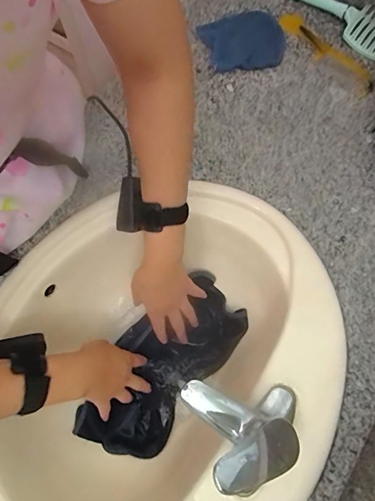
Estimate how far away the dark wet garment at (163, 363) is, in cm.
59.5
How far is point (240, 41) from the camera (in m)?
0.647
